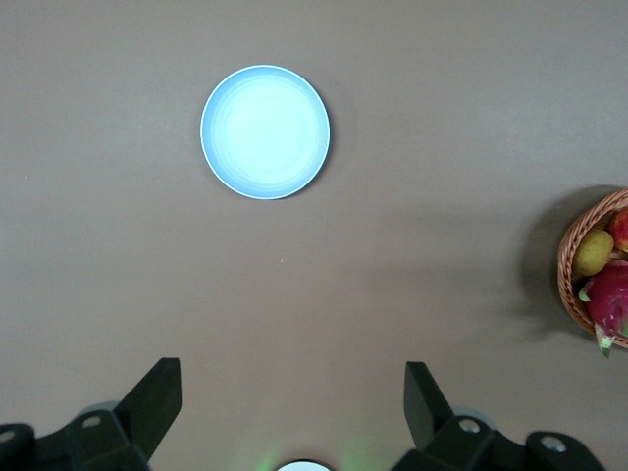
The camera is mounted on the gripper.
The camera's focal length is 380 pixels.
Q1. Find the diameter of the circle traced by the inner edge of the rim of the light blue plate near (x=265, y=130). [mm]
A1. 185

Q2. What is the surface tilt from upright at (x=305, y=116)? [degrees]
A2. 79

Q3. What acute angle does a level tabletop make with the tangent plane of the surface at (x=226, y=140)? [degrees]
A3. 13

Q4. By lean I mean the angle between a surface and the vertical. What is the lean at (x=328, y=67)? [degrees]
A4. 90

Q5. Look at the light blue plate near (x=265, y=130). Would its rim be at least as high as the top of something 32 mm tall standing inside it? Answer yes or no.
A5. No

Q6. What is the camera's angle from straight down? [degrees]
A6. 11

